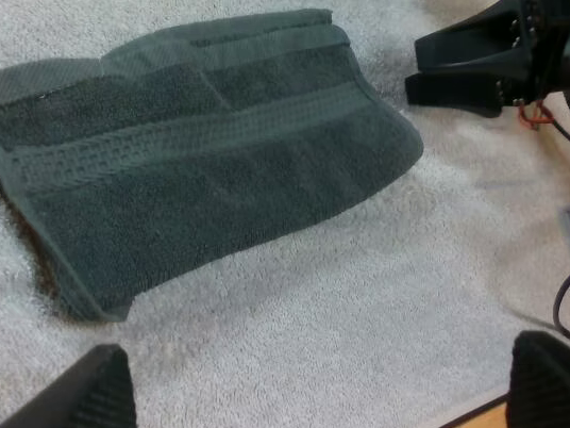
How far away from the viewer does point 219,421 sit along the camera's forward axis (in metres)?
0.35

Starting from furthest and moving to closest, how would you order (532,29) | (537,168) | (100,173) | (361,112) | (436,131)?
(537,168) > (436,131) > (361,112) > (532,29) > (100,173)

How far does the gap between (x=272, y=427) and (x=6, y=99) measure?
0.23 m

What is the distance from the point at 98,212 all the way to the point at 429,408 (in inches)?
10.11

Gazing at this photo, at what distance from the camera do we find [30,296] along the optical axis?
0.32 m

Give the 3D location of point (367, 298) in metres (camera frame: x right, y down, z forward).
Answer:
(0.056, 0.058, 0.441)

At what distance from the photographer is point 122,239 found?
0.35 m

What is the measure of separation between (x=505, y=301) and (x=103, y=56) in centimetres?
35.7

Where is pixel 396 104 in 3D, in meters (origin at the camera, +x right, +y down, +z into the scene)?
(0.090, -0.088, 0.523)

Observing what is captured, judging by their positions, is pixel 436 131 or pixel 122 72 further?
pixel 436 131

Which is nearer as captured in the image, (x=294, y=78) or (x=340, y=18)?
(x=294, y=78)

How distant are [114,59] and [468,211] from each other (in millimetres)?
305

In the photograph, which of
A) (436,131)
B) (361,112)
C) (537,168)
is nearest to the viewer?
(361,112)

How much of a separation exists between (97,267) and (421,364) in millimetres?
237

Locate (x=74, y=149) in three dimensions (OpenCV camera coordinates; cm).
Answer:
(-11.3, -3.5, 35.1)

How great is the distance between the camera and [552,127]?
2.139ft

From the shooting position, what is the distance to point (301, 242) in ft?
1.39

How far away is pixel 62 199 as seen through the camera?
336 millimetres

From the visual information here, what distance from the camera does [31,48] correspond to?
1.182 ft

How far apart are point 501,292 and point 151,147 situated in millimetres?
310

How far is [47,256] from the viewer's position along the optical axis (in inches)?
12.82

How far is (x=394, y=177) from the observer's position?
481mm
